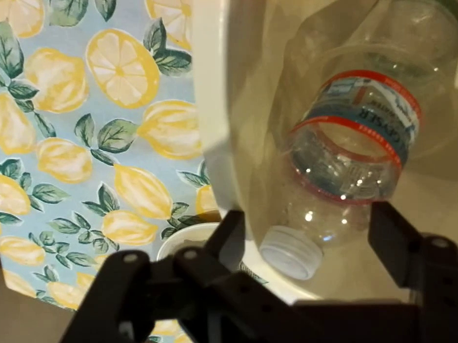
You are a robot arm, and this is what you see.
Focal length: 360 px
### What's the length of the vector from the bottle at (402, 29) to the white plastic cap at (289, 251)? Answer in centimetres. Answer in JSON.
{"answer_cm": 17.7}

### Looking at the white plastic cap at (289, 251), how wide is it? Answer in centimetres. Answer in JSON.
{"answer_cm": 2.9}

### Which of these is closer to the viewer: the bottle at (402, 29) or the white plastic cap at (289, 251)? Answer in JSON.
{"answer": "white plastic cap"}

